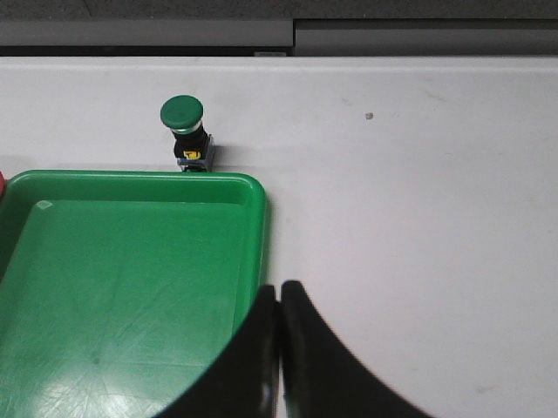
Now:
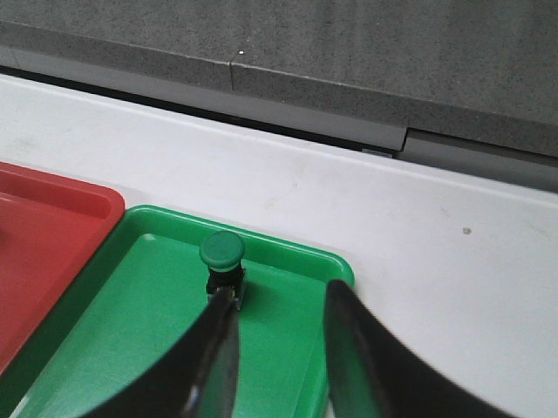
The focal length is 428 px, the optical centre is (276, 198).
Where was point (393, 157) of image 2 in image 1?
[287, 54]
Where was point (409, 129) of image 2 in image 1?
[295, 20]
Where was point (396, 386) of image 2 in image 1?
on the gripper
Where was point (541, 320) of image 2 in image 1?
[446, 185]
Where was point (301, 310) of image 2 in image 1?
[221, 237]
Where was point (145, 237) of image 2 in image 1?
[39, 205]
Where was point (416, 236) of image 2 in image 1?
[321, 133]
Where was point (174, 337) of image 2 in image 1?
[97, 298]
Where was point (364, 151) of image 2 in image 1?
[256, 54]
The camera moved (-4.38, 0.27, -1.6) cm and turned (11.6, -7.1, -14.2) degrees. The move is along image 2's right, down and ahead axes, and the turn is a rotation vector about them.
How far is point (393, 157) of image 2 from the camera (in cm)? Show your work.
Match in image 1: (287, 54)
Lens distortion: small
With the camera's turn undone = (287, 54) rotated by (-11.6, 7.1, 14.2) degrees = (362, 157)
Shift in x = 362 - 393 = -31 px
Pixels from centre = 362 - 276 = 86 px
Depth = (focal length * move right - pixels from centre * move ahead) / shift = (428 * (-4.38) - 86 * (-1.6)) / (-31) = (-1874.64 - (-137.6)) / (-31) = -1737.04 / (-31) = 56.0 cm
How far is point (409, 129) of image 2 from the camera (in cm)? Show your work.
Match in image 1: (295, 20)
Lens distortion: small
With the camera's turn undone = (295, 20) rotated by (-11.6, 7.1, 14.2) degrees = (377, 128)
Shift in x = 377 - 409 = -32 px
Pixels from centre = 377 - 276 = 101 px
Depth = (focal length * move right - pixels from centre * move ahead) / shift = (428 * (-4.38) - 101 * (-1.6)) / (-32) = (-1874.64 - (-161.6)) / (-32) = -1713.04 / (-32) = 53.5 cm
